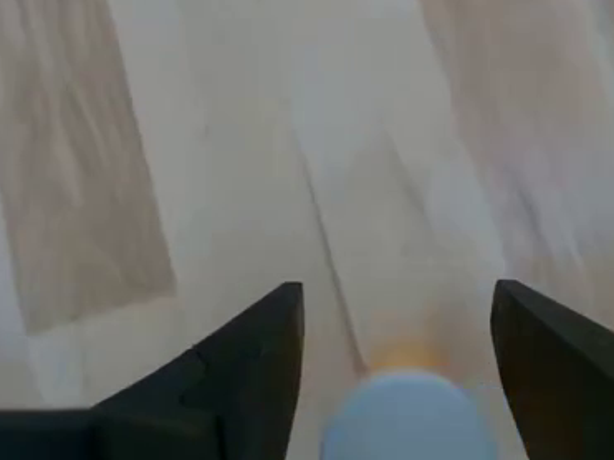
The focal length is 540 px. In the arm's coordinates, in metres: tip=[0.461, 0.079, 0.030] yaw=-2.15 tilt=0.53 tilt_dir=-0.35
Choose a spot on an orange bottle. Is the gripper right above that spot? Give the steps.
Orange bottle: pixel (406, 429)
Spot straight below the gripper: (408, 303)
Error right in the image ~ 0.000 m
Error up in the image ~ -0.019 m
Image right, in the arm's axes = (cos(yaw), sin(yaw)) = (cos(-2.15), sin(-2.15)) = (-0.547, -0.837)
Image up, in the arm's axes = (-sin(yaw), cos(yaw)) = (0.837, -0.547)
Move = error right * image right + error up * image up = 0.000 * (-0.547, -0.837) + (-0.019) * (0.837, -0.547) = (-0.016, 0.010) m
Target = tip + move = (0.461, 0.079) + (-0.016, 0.010) = (0.445, 0.089) m
Distance to move = sqrt((-0.016)**2 + 0.010**2) = 0.019 m
Lined up (within 0.02 m)? 0.019 < 0.02, so yes
